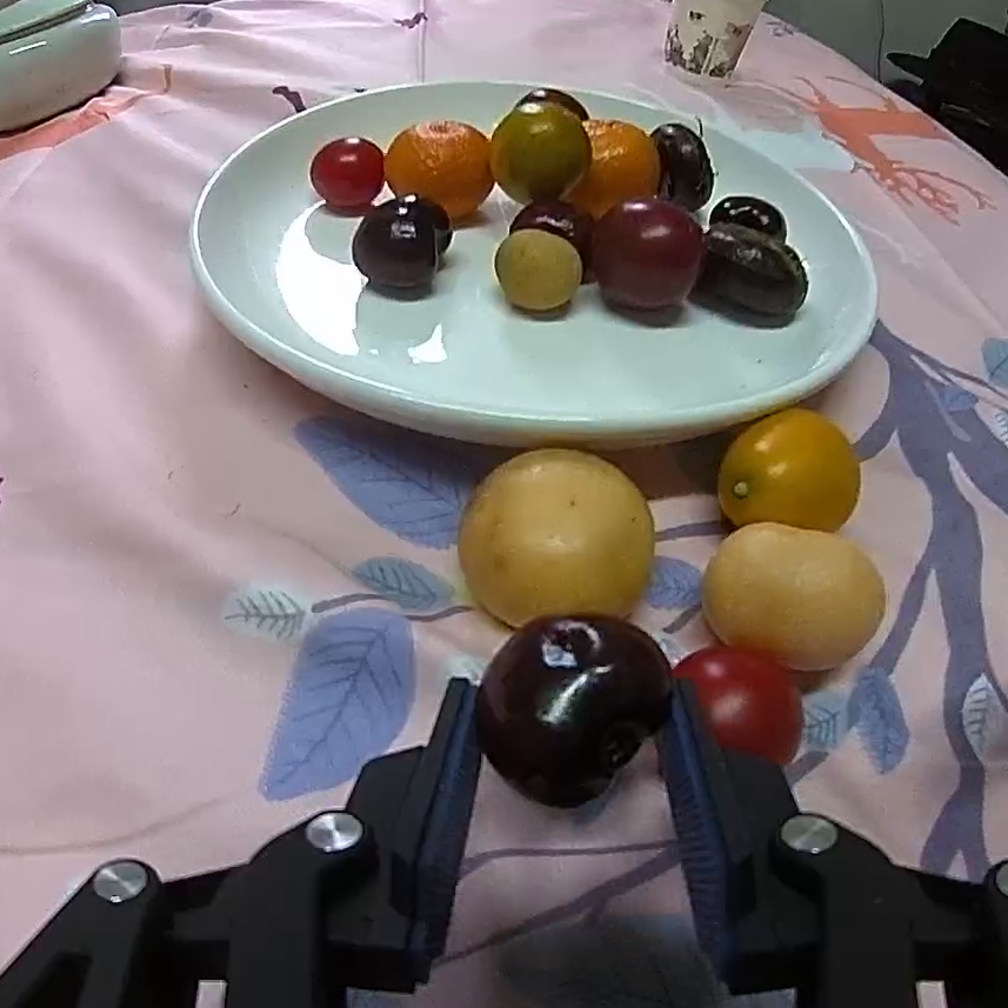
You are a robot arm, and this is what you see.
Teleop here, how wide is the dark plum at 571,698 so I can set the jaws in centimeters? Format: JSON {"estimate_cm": 3.2}
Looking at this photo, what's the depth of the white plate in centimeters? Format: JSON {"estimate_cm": 22.1}
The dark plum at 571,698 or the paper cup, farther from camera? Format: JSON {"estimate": "paper cup"}
